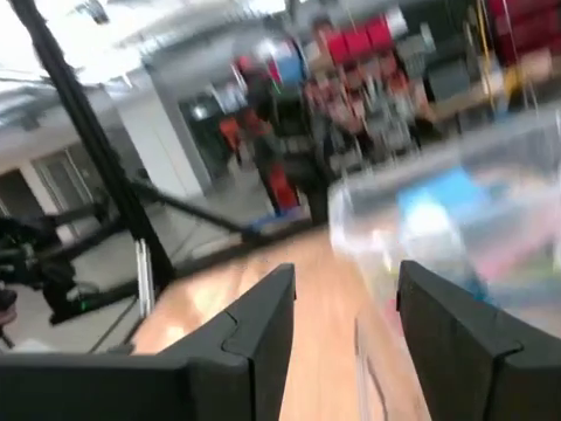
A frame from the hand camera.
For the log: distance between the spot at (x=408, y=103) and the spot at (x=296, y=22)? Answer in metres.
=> 2.32 metres
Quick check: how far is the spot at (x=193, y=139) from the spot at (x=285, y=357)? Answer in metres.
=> 4.58 metres
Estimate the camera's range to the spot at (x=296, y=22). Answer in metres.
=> 4.04 metres
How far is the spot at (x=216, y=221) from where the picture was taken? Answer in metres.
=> 0.77 metres
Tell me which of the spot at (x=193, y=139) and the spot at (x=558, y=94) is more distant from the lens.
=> The spot at (x=193, y=139)
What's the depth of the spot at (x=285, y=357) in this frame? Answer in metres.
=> 0.09 metres
